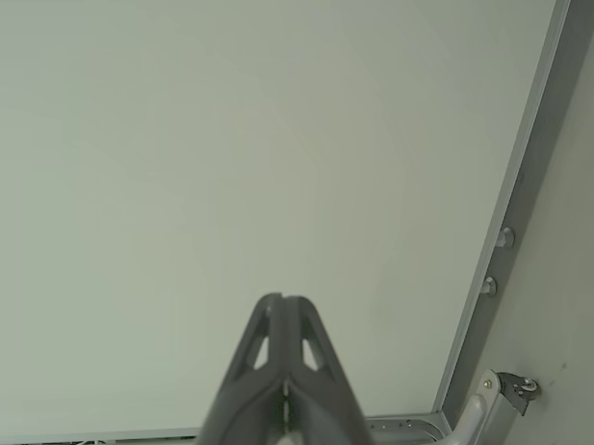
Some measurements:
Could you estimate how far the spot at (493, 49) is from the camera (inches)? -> 25.2 in
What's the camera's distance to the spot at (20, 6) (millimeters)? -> 550 mm
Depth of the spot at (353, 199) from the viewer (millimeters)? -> 713 mm
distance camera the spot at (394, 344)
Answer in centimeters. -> 85.6 cm
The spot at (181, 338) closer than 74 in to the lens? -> Yes
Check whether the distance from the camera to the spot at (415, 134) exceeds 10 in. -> Yes
